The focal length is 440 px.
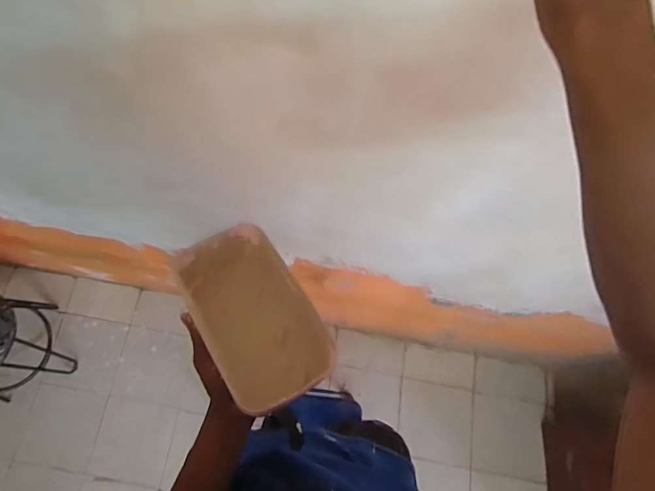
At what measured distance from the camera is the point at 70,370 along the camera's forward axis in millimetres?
1756

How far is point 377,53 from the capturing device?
0.484 m

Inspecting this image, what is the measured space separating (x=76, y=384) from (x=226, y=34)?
1.768 metres

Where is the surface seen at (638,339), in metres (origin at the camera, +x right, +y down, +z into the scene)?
(0.196, 0.060, 0.299)

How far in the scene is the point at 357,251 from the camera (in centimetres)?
108.7

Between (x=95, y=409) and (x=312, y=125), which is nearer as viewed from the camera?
(x=312, y=125)

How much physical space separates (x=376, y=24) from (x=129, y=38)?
0.998ft

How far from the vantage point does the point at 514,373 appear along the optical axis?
6.247 feet

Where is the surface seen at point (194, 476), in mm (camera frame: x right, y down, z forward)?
(-142, 246, 454)

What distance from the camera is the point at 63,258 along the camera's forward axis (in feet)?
5.863

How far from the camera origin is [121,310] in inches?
73.24

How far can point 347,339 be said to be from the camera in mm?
1966

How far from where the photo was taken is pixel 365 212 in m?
0.926

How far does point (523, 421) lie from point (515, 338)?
1.098 feet

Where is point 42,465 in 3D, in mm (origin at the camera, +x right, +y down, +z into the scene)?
(-1134, 879, 1648)

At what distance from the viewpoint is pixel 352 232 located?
1.008 meters

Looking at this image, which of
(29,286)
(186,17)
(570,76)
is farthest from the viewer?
(29,286)

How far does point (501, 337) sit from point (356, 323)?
1.951ft

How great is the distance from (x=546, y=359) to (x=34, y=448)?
81.91 inches

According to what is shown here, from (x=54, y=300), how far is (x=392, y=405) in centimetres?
159.4

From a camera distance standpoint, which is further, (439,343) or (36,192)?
(439,343)

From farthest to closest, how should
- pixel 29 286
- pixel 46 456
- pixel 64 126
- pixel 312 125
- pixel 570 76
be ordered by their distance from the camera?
pixel 29 286
pixel 46 456
pixel 64 126
pixel 312 125
pixel 570 76

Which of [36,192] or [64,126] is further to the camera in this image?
[36,192]
